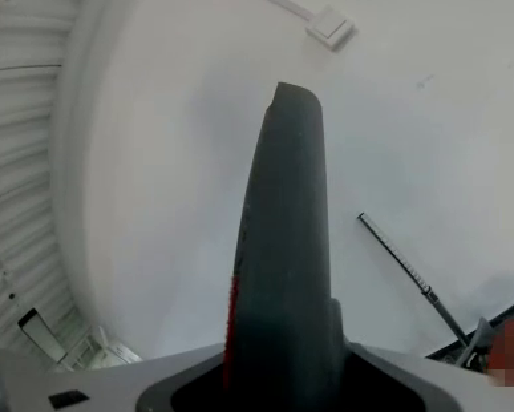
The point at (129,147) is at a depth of 798 mm.
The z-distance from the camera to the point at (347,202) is 558 mm.
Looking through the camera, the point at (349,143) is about 507 mm away.
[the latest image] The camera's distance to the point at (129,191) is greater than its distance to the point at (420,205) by 414 mm.
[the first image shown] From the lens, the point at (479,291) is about 430 mm away.
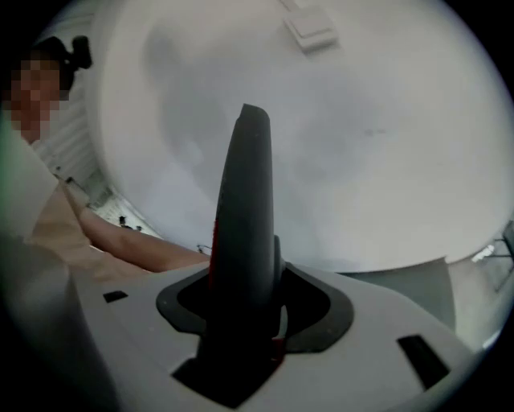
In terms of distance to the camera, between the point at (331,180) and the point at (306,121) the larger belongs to the point at (331,180).
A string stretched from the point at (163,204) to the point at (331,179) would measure 1300 mm.
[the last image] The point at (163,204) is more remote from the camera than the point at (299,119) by 719 mm.
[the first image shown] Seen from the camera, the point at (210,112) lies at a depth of 628 mm.
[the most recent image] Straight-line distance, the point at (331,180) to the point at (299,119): 212 mm.
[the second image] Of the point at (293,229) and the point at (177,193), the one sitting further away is the point at (177,193).
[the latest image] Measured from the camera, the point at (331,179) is 349 mm away.
